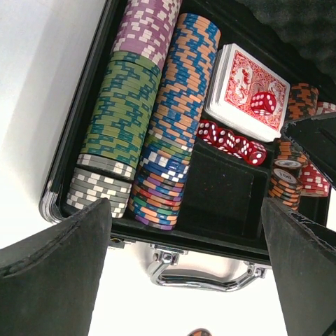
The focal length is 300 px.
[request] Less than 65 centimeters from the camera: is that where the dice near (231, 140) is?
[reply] yes
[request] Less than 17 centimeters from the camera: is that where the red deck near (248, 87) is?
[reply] no
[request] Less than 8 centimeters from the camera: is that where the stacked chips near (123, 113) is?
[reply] no
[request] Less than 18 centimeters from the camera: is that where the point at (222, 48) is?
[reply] no
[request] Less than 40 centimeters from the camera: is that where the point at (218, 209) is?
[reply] yes
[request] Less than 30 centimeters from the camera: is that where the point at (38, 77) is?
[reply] yes
